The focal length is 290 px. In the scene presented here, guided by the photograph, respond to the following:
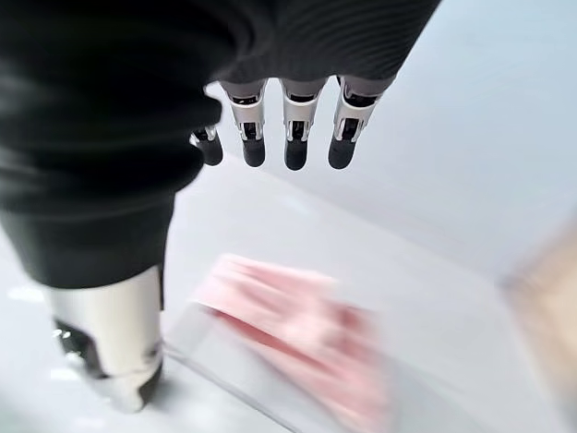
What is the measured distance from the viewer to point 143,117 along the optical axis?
75 mm

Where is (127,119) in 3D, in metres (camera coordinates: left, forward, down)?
(0.041, 0.073, -0.024)

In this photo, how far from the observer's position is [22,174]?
7.8 cm

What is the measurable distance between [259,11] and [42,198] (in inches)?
3.02

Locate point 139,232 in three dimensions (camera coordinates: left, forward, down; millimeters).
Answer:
(81, 155, 9)

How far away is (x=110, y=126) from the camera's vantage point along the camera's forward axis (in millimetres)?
72

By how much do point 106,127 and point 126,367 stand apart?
28.2 centimetres

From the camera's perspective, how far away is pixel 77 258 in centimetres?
14.7

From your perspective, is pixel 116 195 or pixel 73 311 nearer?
pixel 116 195

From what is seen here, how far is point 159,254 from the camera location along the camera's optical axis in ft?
0.617

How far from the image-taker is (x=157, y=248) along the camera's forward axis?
0.179 metres

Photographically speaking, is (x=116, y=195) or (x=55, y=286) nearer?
(x=116, y=195)

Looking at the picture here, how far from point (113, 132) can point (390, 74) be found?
2.98 inches

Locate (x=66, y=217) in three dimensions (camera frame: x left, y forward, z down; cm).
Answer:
(6.9, 8.8, 0.0)

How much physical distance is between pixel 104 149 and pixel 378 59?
2.93 inches

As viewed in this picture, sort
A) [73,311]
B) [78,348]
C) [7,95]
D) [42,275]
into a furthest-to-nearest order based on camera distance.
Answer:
[78,348], [73,311], [42,275], [7,95]

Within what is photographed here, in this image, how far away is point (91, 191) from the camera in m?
0.082

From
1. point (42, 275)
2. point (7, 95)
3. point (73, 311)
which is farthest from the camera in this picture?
point (73, 311)

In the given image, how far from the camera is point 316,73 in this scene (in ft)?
0.265

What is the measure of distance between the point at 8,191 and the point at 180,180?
0.048 metres

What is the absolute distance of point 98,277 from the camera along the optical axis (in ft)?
0.547

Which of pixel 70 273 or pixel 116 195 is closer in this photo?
pixel 116 195
